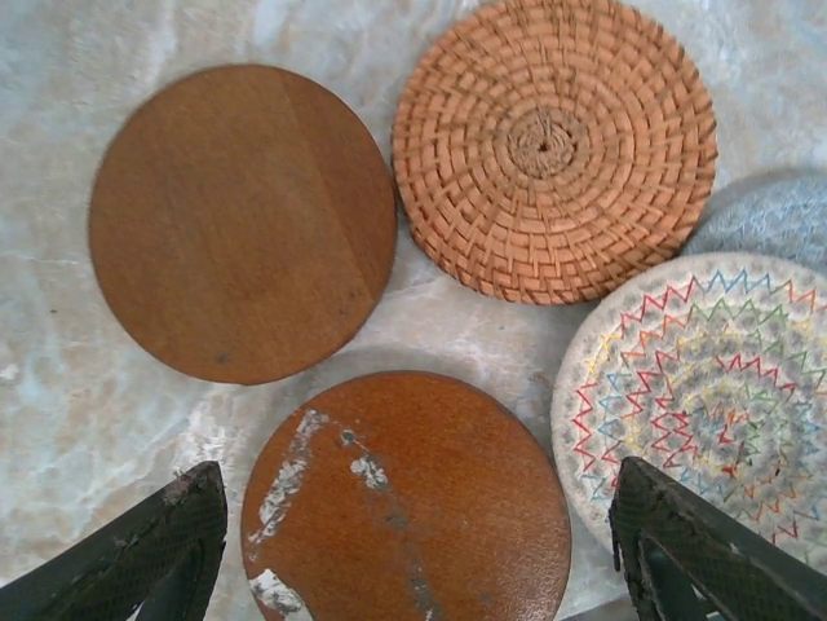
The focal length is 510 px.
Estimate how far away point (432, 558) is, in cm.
16.4
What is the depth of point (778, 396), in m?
0.156
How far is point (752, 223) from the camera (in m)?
0.163
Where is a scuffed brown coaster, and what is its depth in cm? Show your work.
Location: (439, 446)
Edges: (244, 496), (562, 496)
Span in pixels = 562 - 244 = 318 px
Physical span ~ 10.6 cm
Depth = focal length * physical span / span in pixels = 510 * 10.6 / 318 = 17.0 cm
